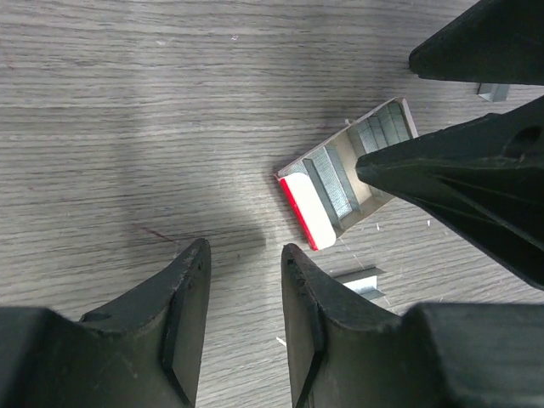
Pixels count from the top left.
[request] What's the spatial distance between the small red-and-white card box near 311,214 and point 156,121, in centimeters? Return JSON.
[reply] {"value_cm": 7.2}
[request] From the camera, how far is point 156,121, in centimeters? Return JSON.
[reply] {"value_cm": 13.3}
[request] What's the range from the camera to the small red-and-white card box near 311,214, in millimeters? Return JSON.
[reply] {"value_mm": 154}
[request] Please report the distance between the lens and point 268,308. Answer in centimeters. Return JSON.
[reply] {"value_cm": 16.7}
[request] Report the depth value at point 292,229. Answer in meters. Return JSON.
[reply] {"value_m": 0.166}
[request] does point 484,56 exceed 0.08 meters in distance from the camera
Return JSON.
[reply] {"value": true}
